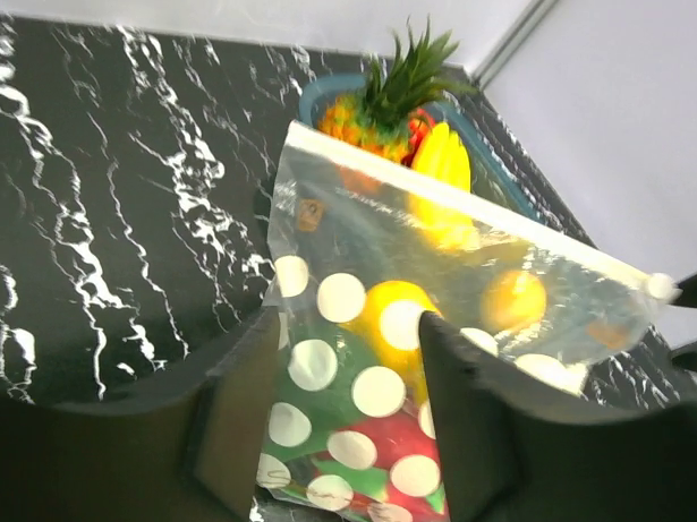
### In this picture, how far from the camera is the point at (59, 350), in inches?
It's roughly 11.9 inches from the lens.

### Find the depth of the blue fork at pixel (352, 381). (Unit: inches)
No blue fork in view, so I can't say.

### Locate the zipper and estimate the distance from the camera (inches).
(467, 212), 11.0 inches

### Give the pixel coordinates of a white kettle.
No white kettle in view, so I can't say.

